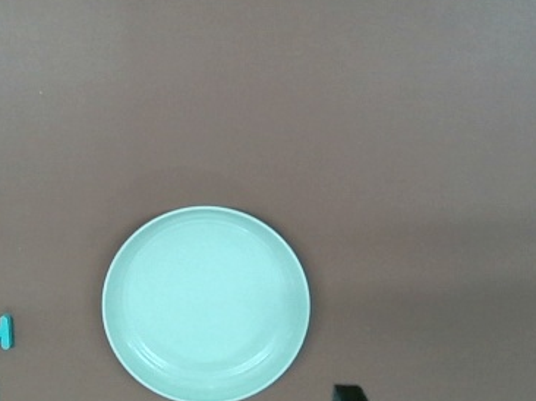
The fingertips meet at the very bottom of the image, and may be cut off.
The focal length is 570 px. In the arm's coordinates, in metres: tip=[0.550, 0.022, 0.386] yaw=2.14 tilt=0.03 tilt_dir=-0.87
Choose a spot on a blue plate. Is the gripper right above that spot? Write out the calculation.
Blue plate: pixel (205, 291)
Where the gripper would land: (205, 207)
Gap right in the image ≈ 0.000 m
Gap up in the image ≈ -0.088 m
Image right, in the arm's axes = (cos(yaw), sin(yaw)) = (cos(2.14), sin(2.14)) = (-0.539, 0.842)
Image up, in the arm's axes = (-sin(yaw), cos(yaw)) = (-0.842, -0.539)
Move = gap right × image right + gap up × image up = 0.000 × (-0.539, 0.842) + (-0.088) × (-0.842, -0.539) = (0.074, 0.047) m
New position = tip + move = (0.550, 0.022) + (0.074, 0.047) = (0.624, 0.069) m
Distance to move = √(0.074² + 0.047²) = 0.088 m
Lined up (within 0.02 m)? 0.088 ≥ 0.02, so no
